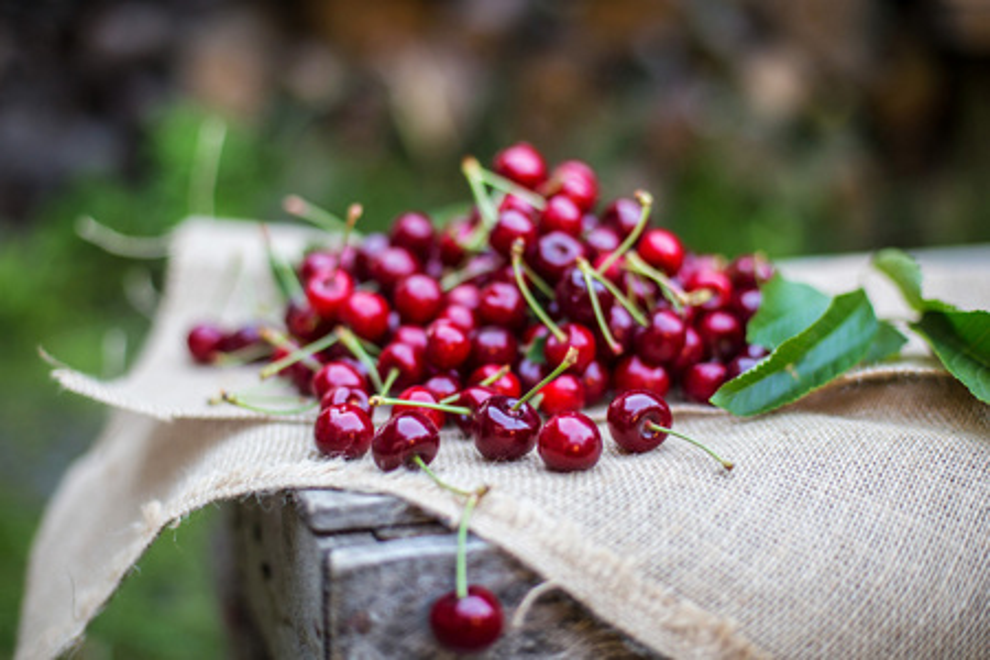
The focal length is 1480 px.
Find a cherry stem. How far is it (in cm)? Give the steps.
Pixel: (256, 408)
Edges: (210, 399), (317, 405)
Size in the image = sqrt((317 - 210)**2 + (405 - 399)**2) = 107 px
True size ~ 4.2 cm
Distance from the camera = focal length * true size / size in the image = 1480 * 4.2 / 107 = 58.1 cm
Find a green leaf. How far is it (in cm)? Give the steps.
Pixel: (806, 359)
Edges: (729, 410), (872, 313)
Size in the image = sqrt((872 - 729)**2 + (410 - 313)**2) = 173 px
True size ~ 6.7 cm
Distance from the camera = focal length * true size / size in the image = 1480 * 6.7 / 173 = 57.3 cm
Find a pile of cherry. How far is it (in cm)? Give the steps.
Pixel: (509, 324)
Edges: (192, 355), (755, 298)
Size in the image = sqrt((755 - 192)**2 + (355 - 298)**2) = 566 px
True size ~ 23.6 cm
Distance from the camera = focal length * true size / size in the image = 1480 * 23.6 / 566 = 61.7 cm
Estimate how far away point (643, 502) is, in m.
0.509
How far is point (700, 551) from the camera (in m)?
0.499
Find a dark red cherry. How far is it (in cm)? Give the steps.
Pixel: (467, 621)
Edges: (430, 628), (500, 614)
Size in the image = sqrt((500 - 430)**2 + (628 - 614)**2) = 71 px
True size ~ 2.3 cm
Distance from the camera = focal length * true size / size in the image = 1480 * 2.3 / 71 = 47.9 cm
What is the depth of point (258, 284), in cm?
79.9
